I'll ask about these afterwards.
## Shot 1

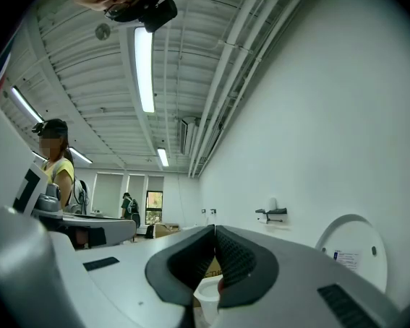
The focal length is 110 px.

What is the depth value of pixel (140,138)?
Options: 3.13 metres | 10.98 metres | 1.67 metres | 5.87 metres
3.13 metres
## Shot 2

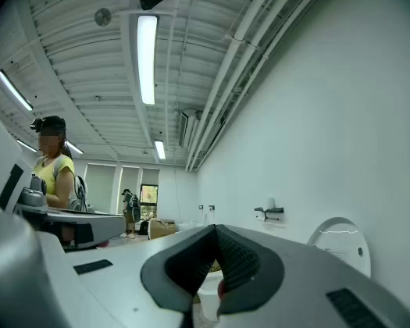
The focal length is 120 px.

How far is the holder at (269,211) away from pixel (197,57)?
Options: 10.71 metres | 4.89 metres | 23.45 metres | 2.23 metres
2.23 metres
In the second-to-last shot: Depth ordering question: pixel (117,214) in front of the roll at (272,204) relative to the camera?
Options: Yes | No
No
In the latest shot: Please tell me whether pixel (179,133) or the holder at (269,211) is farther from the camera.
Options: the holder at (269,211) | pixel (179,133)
pixel (179,133)
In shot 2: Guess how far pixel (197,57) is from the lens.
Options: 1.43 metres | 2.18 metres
1.43 metres
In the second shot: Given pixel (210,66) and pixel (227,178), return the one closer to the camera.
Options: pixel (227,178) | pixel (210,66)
pixel (210,66)
